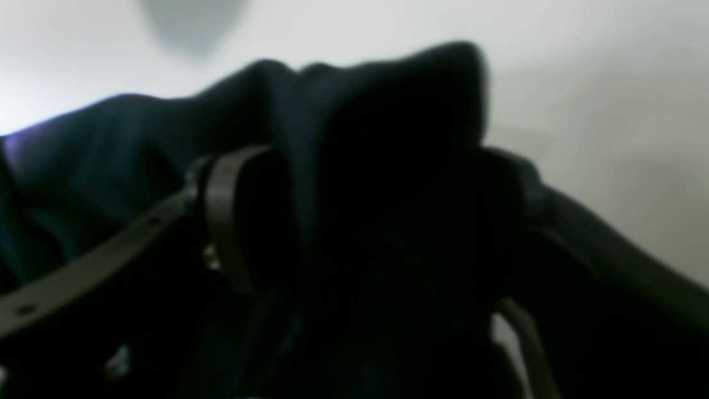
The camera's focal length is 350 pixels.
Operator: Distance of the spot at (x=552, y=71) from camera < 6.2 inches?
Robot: Yes.
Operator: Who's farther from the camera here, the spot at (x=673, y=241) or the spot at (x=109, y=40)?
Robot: The spot at (x=109, y=40).
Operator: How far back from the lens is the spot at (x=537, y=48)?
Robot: Around 4.1 inches.
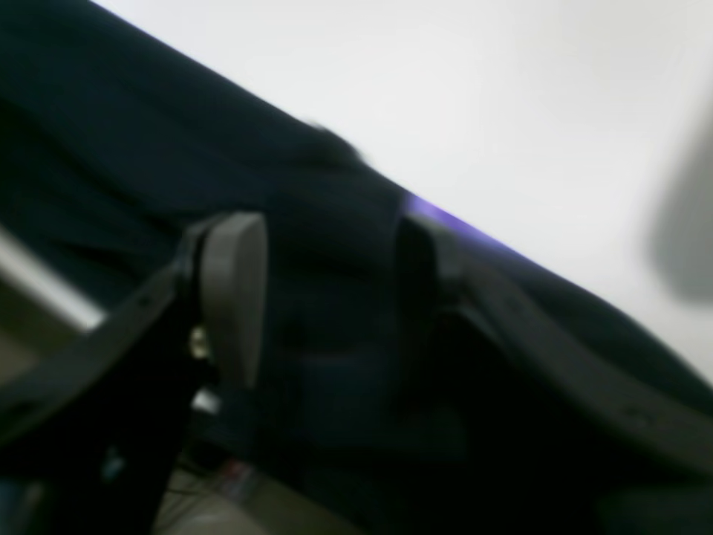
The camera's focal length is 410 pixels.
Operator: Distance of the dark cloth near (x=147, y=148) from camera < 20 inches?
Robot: Yes.
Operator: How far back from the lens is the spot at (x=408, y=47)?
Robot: Around 9.0 inches.
